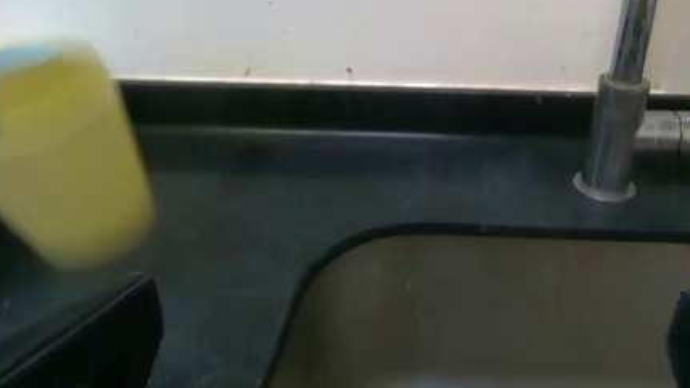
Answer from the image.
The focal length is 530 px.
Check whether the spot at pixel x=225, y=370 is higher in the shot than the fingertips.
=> no
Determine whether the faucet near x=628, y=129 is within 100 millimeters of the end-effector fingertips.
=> no
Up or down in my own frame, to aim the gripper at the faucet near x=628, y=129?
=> down
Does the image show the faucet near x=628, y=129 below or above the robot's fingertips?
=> above
